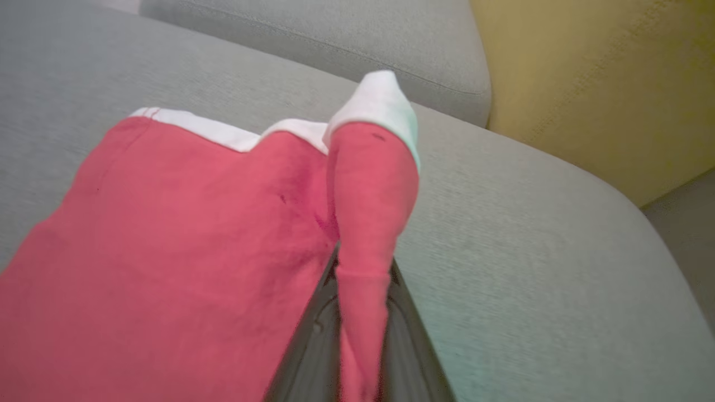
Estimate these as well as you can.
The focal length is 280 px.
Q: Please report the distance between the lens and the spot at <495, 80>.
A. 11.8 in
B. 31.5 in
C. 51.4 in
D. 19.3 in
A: D. 19.3 in
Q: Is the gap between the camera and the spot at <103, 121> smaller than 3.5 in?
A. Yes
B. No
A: B. No
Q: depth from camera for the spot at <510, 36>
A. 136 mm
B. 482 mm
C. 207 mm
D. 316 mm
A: B. 482 mm
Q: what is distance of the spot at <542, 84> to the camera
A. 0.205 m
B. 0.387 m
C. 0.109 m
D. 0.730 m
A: B. 0.387 m
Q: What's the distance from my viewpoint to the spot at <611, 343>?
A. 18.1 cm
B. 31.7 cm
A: A. 18.1 cm
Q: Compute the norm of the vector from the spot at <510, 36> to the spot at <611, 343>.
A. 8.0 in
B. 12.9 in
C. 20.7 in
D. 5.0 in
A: C. 20.7 in
